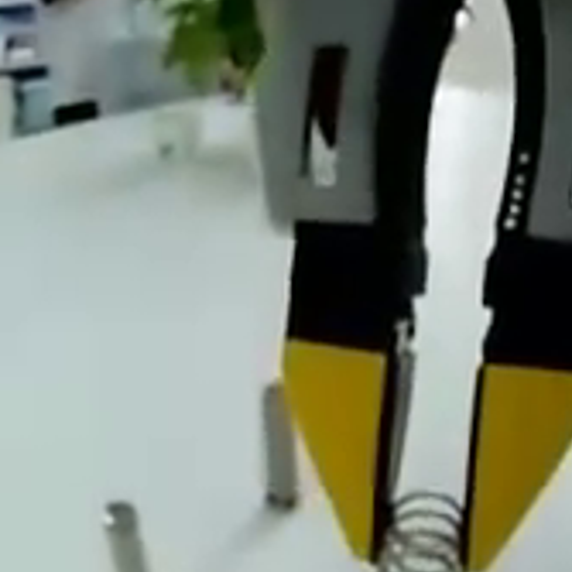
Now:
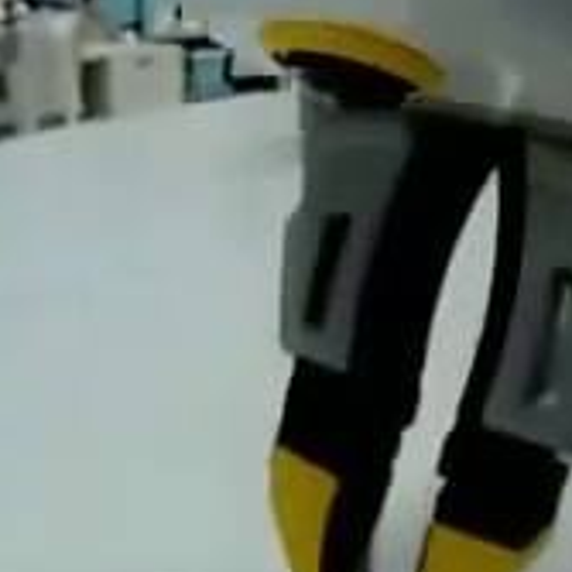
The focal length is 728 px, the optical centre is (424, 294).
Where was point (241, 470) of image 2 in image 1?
[44, 524]
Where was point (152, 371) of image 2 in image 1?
out of view
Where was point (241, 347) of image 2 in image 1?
[45, 393]
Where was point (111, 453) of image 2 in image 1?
out of view
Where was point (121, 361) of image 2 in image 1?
out of view
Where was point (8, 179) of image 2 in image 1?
out of view
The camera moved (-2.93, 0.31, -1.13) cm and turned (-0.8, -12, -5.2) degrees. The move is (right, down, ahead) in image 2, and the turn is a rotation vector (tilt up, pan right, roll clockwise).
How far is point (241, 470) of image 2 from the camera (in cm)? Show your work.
In image 1: (44, 524)
Lens distortion: too large to triangulate
Depth by eye ≈ 30.9 cm
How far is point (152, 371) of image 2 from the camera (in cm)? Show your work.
In image 1: out of view, so can't triangulate
Depth by eye ≈ 38.4 cm
